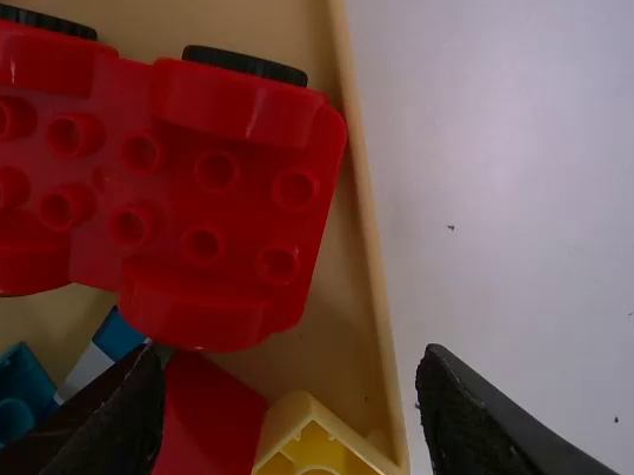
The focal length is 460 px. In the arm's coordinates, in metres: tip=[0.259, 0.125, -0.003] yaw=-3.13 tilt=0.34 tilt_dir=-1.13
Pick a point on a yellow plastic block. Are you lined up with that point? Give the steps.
Yellow plastic block: at (306, 447)
Going straight down, the gripper lands at: (301, 320)
Gap right in the image ≈ 0.003 m
Gap up in the image ≈ -0.024 m
Image right, in the arm's axes = (cos(yaw), sin(yaw)) = (cos(-3.13), sin(-3.13)) = (-1.000, -0.012)
Image up, in the arm's axes = (-sin(yaw), cos(yaw)) = (0.012, -1.000)
Move = gap right × image right + gap up × image up = 0.003 × (-1.000, -0.012) + (-0.024) × (0.012, -1.000) = (-0.003, 0.024) m
Target = tip + move = (0.259, 0.125) + (-0.003, 0.024) = (0.256, 0.149) m
Length of the move = √((-0.003)² + 0.024²) = 0.024 m
Lined up (within 0.02 m)? 0.024 ≥ 0.02, so no
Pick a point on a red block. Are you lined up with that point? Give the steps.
Red block: at (171, 184)
Going straight down, the gripper lands at: (301, 320)
Gap right in the image ≈ -0.025 m
Gap up in the image ≈ 0.039 m
Image right, in the arm's axes = (cos(yaw), sin(yaw)) = (cos(-3.13), sin(-3.13)) = (-1.000, -0.012)
Image up, in the arm's axes = (-sin(yaw), cos(yaw)) = (0.012, -1.000)
Move = gap right × image right + gap up × image up = -0.025 × (-1.000, -0.012) + 0.039 × (0.012, -1.000) = (0.025, -0.039) m
Target = tip + move = (0.259, 0.125) + (0.025, -0.039) = (0.284, 0.086) m
Length of the move = √(0.025² + (-0.039)²) = 0.046 m
Lined up (within 0.02 m)? 0.046 ≥ 0.02, so no
